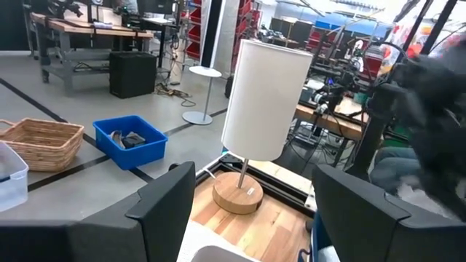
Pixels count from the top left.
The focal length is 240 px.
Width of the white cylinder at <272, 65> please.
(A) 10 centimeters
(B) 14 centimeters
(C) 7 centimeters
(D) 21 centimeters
B
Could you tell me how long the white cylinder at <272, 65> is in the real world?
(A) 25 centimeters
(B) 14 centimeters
A
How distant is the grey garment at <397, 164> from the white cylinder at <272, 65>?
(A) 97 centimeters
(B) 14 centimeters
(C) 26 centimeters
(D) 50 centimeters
C
